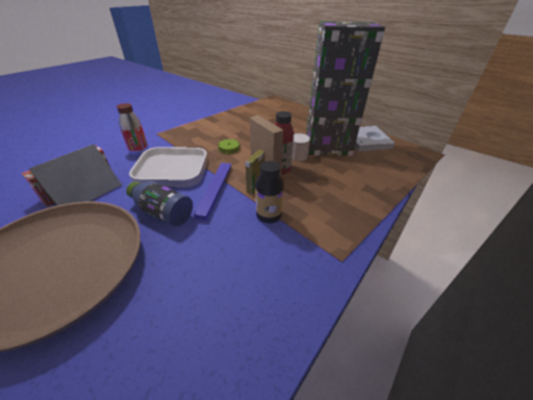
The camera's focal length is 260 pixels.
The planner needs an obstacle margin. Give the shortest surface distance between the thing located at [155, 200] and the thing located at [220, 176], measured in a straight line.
0.6 cm
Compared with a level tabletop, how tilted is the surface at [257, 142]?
90°
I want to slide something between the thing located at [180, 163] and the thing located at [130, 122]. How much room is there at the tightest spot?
2.0 cm
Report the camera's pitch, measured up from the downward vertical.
50°
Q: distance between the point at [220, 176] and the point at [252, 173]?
8.8 cm
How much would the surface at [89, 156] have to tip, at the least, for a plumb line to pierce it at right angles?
55°
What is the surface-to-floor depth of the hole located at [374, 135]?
1.2 cm
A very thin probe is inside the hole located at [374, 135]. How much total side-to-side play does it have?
4.5 cm
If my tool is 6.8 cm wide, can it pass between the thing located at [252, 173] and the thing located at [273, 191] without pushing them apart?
no
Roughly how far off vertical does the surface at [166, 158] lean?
88°
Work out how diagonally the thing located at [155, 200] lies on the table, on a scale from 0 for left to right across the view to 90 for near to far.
29°
